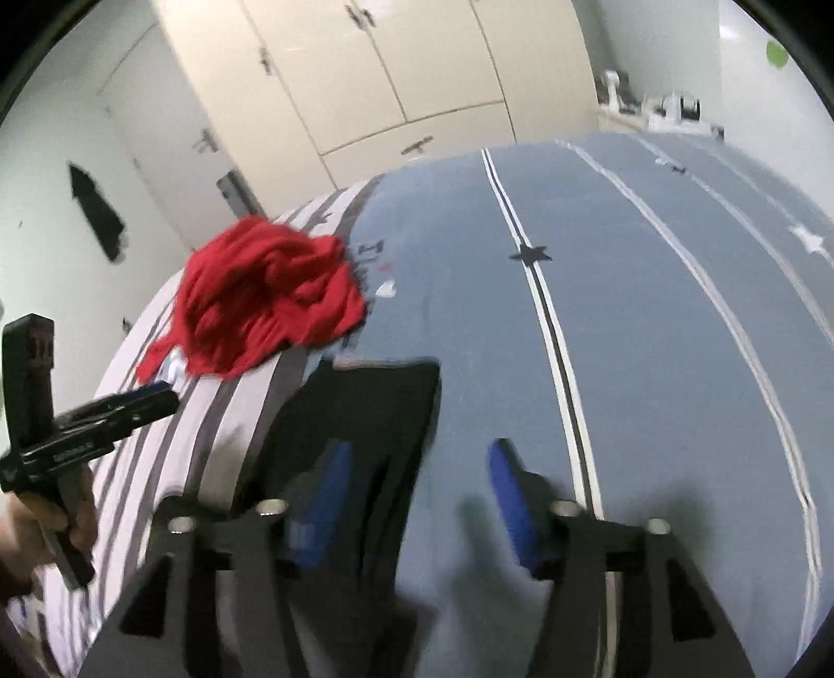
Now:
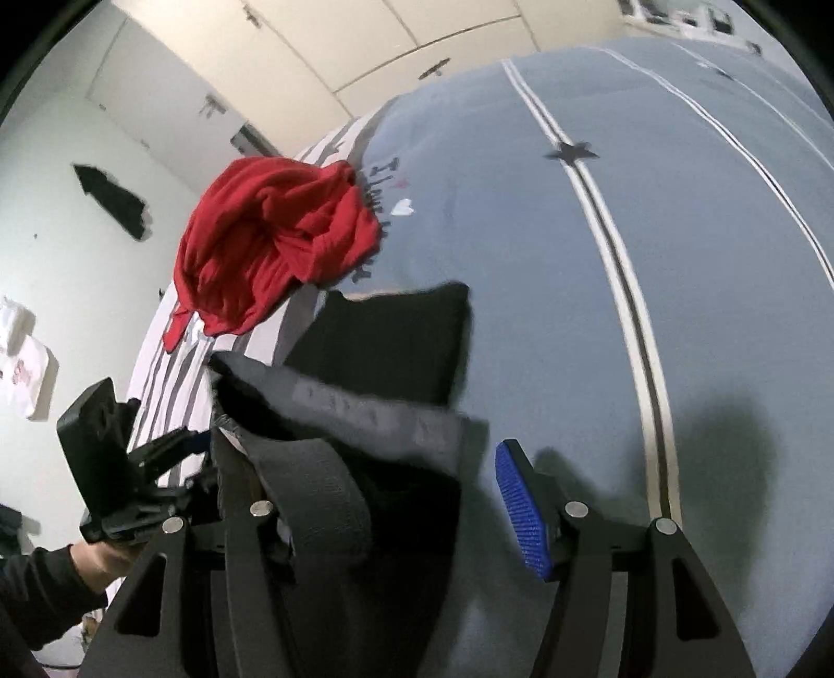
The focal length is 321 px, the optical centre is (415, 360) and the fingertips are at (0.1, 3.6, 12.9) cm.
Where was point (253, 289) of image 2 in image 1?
[246, 341]
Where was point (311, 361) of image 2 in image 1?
[299, 419]
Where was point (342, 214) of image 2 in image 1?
[335, 289]
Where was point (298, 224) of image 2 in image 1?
[296, 291]
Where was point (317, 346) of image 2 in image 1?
[305, 405]
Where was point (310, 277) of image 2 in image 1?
[303, 342]
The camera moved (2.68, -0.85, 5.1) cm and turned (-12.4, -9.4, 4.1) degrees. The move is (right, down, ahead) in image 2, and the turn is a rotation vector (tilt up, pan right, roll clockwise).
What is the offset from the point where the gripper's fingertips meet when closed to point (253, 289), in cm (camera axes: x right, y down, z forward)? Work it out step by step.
In image 1: (246, 341)
Lens distortion: noticeable, but triangulation still works here
Without the rotation = (246, 341) rotated by (12.4, 9.4, -4.1) degrees = (301, 283)
Shift in x = 301 − 253 = 48 px
Pixels from centre = 301 − 415 = -114 px
Depth = (focal length × move right − pixels from centre × move ahead) ÷ shift = (321 × 2.68 − (-114) × 5.1) ÷ 48 = (860.28 − (-581.4)) ÷ 48 = 1441.68 ÷ 48 = 30.0 cm
Right of the camera ≈ -17.1 cm
Down from the camera ≈ -7.5 cm
Offset = (right, down, depth) − fingertips = (-17.1, -7.5, 30.0) − (0.1, 3.6, 12.9) = (-17.2, -11.1, 17.1) cm
Between the fingers? no
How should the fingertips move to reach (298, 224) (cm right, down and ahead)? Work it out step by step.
In image 1: (296, 291)
Lens distortion: too large to triangulate
Estimated depth ≈ 27.0 cm
Right of the camera ≈ -11.1 cm
Down from the camera ≈ -12.9 cm
Offset = (right, down, depth) − fingertips = (-11.1, -12.9, 27.0) − (0.1, 3.6, 12.9) = (-11.2, -16.5, 14.1) cm
Between the fingers? no
